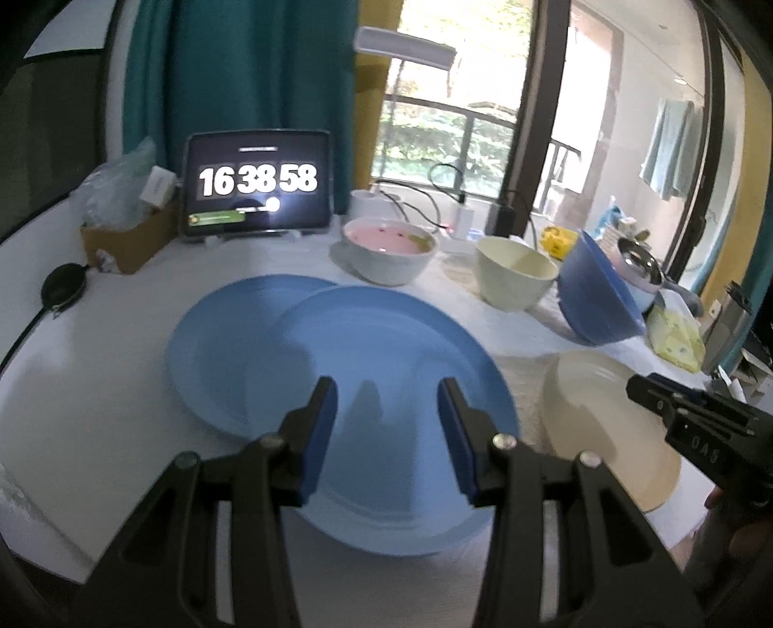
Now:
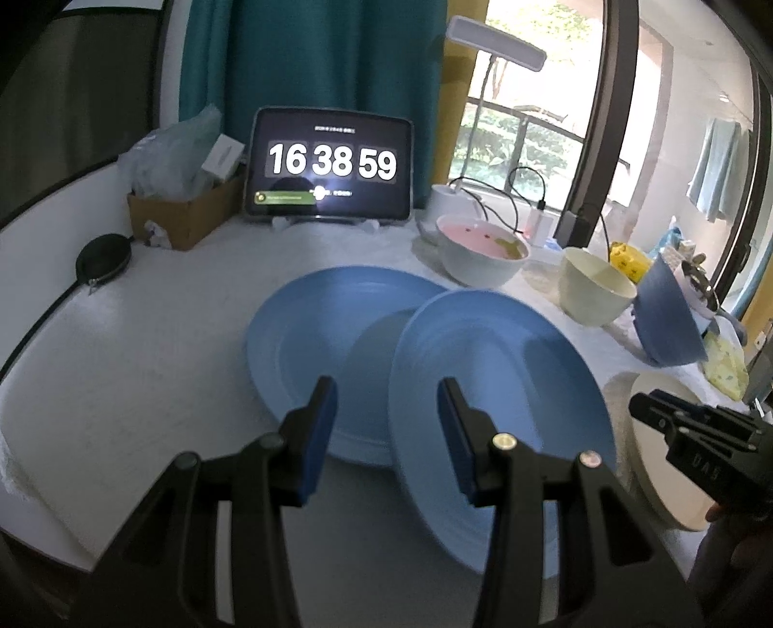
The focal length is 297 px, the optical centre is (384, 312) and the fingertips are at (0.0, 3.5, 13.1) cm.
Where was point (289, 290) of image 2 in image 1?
[205, 302]
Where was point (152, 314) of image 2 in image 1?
[103, 332]
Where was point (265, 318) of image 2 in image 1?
[185, 330]
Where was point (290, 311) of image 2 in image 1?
[208, 320]
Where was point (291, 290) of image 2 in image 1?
[206, 302]
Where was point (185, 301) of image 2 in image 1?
[129, 319]
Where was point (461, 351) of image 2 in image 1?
[345, 344]
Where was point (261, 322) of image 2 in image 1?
[181, 334]
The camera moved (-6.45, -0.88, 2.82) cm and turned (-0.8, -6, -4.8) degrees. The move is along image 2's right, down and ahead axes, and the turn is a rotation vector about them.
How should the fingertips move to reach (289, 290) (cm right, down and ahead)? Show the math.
Same point in image 1: (205, 302)
Lens distortion: too large to triangulate
Depth by eye ≈ 24.3 cm
Right of the camera ≈ -8.0 cm
Down from the camera ≈ -1.9 cm
Offset = (right, down, depth) − fingertips = (-8.0, -1.9, 24.3) − (0.0, 3.5, 13.1) = (-8.0, -5.4, 11.2) cm
If I closed now, would that point be between the fingertips? no
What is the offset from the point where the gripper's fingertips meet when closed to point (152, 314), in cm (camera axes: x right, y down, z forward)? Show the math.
Same point in image 1: (103, 332)
Lens distortion: too large to triangulate
Depth by eye ≈ 22.1 cm
Right of the camera ≈ -22.2 cm
Down from the camera ≈ 0.3 cm
Offset = (right, down, depth) − fingertips = (-22.2, 0.3, 22.1) − (0.0, 3.5, 13.1) = (-22.2, -3.2, 9.0) cm
If I closed now, would that point be between the fingertips? no
